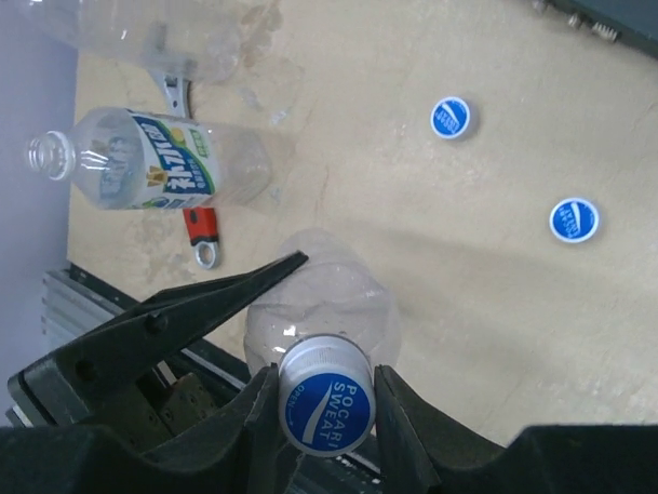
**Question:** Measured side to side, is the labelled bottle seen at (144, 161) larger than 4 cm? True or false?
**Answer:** True.

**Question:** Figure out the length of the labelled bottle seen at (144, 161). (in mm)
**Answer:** Approx. 193 mm.

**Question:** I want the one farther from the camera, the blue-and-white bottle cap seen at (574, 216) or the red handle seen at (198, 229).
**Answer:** The red handle.

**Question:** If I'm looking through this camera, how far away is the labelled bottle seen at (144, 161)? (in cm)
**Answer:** Approx. 32 cm.

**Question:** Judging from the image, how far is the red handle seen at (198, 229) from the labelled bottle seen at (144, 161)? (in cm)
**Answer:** Approx. 16 cm.

